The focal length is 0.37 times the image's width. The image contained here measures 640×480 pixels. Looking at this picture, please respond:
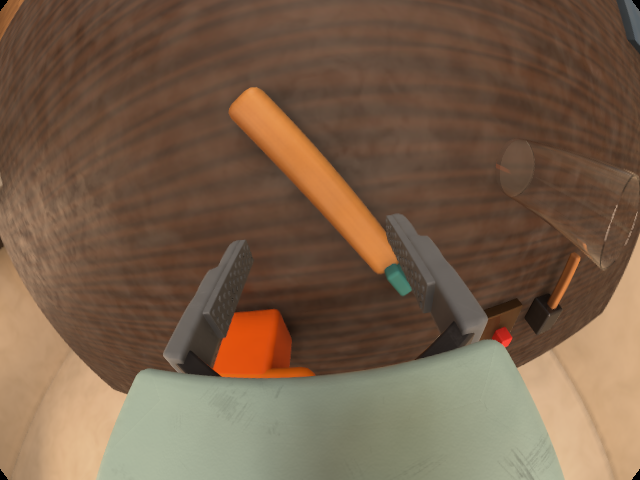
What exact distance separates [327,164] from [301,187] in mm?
29

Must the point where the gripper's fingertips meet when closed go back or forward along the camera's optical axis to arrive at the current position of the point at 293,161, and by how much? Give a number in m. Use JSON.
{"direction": "forward", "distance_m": 0.047}

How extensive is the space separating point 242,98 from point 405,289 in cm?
23.0

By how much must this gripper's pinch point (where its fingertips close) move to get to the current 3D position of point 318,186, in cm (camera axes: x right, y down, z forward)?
(0.1, -4.4, 5.8)

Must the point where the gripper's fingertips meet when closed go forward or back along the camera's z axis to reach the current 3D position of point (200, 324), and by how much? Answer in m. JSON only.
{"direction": "back", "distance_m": 0.056}

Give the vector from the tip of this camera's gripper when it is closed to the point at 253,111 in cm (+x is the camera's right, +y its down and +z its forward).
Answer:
(-5.0, -10.0, 2.7)

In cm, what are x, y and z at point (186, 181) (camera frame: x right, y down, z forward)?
(-13.5, -5.9, 20.8)

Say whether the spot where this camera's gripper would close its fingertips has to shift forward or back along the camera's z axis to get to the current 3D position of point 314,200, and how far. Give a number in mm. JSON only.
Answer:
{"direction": "forward", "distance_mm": 65}

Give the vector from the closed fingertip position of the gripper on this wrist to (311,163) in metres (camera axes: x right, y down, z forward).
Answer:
(-0.005, -0.061, 0.048)

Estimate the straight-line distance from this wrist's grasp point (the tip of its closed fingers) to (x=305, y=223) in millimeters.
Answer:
100

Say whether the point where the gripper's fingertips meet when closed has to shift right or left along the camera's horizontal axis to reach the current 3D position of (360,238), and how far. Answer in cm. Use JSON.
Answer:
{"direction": "right", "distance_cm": 3.9}

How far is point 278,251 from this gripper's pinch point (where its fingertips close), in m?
0.122

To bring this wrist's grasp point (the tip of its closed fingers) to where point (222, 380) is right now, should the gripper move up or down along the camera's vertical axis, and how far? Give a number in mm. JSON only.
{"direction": "down", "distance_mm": 29}

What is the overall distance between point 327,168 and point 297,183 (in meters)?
0.028

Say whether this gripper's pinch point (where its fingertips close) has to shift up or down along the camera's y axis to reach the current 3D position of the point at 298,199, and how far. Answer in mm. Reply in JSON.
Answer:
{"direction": "up", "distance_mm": 38}

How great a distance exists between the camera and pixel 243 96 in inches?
6.14

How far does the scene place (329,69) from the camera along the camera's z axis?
0.164m

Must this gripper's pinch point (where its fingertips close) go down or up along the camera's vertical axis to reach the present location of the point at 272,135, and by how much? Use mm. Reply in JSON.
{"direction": "up", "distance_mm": 82}

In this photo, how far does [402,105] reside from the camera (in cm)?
17.8

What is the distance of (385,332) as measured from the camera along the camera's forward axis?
0.317 metres
